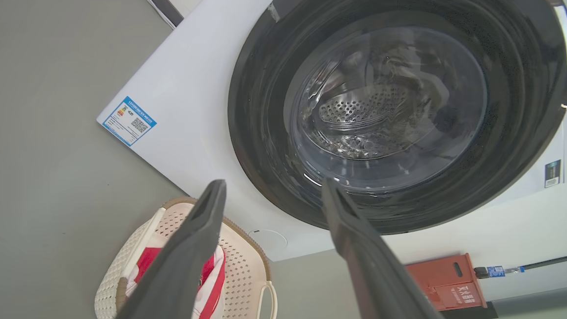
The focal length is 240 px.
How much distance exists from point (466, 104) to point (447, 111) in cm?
2.8

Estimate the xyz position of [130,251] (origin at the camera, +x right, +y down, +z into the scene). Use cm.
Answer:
(-22.6, 13.7, 35.0)

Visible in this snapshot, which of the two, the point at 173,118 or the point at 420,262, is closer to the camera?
the point at 173,118

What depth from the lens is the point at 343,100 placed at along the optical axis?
0.417 metres

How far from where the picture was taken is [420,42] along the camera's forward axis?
0.323 m

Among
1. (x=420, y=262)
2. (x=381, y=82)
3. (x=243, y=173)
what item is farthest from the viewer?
(x=420, y=262)

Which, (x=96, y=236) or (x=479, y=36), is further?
(x=96, y=236)

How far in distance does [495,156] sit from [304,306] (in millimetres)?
676

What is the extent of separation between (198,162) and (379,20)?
0.406 m

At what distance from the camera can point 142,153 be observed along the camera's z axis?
0.508 metres

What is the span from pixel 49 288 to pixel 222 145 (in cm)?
34.9

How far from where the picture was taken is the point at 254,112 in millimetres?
391

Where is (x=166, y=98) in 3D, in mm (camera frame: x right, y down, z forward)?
(-206, -107, 414)

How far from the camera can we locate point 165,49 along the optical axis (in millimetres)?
358

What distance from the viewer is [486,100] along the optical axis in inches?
13.61

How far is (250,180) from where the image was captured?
47.9 cm

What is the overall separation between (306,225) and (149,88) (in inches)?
17.32

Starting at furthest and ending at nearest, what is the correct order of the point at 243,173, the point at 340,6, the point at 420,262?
the point at 420,262 → the point at 243,173 → the point at 340,6

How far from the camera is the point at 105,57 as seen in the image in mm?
580

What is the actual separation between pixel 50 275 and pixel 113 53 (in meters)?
0.530

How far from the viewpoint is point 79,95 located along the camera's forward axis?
0.494m

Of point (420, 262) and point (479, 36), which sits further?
point (420, 262)

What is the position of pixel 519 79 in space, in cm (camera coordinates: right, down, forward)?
(31.0, -10.5, 30.7)
